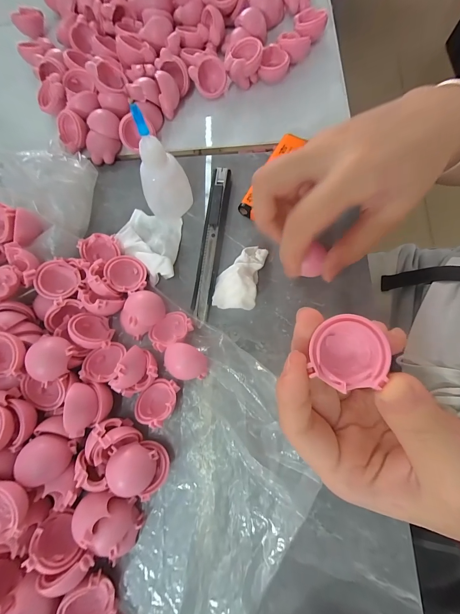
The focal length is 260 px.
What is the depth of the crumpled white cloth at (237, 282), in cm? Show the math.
Edge pixels: (247, 247), (232, 308)
Actual size across the line of sight ≈ 4.8 cm
Size in the image = √((247 - 232)² + (308 - 247)²) = 63 px
Depth = focal length · actual size / size in the image = 260 · 4.8 / 63 = 19.8 cm
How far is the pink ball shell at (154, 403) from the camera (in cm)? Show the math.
Edge pixels: (174, 381), (140, 423)
Actual size across the line of sight ≈ 3.6 cm
Size in the image = √((174 - 140)² + (423 - 381)²) = 54 px
Depth = focal length · actual size / size in the image = 260 · 3.6 / 54 = 17.3 cm
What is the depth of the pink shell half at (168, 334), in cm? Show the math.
Edge pixels: (153, 347), (187, 315)
Actual size across the line of sight ≈ 3.3 cm
Size in the image = √((187 - 153)² + (347 - 315)²) = 47 px
Depth = focal length · actual size / size in the image = 260 · 3.3 / 47 = 18.3 cm
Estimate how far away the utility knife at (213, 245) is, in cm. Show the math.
Edge pixels: (224, 167), (199, 319)
Actual size across the line of sight ≈ 12.3 cm
Size in the image = √((224 - 199)² + (319 - 167)²) = 154 px
Depth = focal length · actual size / size in the image = 260 · 12.3 / 154 = 20.8 cm
